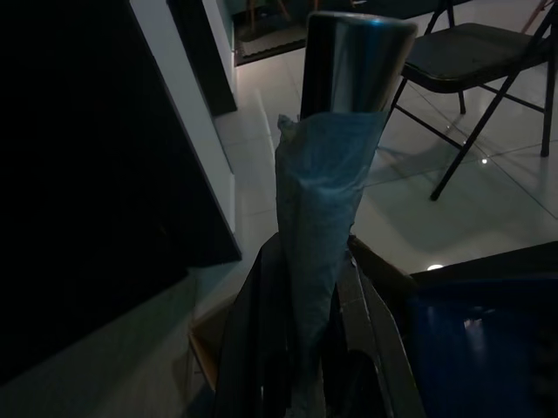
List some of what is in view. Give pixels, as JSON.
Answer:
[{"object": "upright broom pole", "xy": [332, 199]}]

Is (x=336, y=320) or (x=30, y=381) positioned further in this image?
(x=30, y=381)

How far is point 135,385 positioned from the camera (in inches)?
35.41

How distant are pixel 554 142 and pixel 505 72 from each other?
1.453 feet

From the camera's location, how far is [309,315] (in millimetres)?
70

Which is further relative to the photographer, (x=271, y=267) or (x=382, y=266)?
(x=382, y=266)

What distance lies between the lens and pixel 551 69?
968 mm

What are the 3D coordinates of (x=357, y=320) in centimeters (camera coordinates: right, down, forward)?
(1.5, 2.1, 6.6)

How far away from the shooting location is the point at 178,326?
0.997m

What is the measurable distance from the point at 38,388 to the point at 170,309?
1.282 feet

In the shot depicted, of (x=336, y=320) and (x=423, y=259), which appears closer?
(x=336, y=320)

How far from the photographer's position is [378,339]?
0.065 meters

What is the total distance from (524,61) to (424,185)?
0.444 m

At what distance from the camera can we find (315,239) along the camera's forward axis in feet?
0.215

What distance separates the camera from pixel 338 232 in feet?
0.221

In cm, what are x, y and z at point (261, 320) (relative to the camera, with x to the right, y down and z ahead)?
(-0.3, 2.1, 6.6)

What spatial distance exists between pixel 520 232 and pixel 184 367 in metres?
0.990

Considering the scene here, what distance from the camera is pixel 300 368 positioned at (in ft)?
0.269
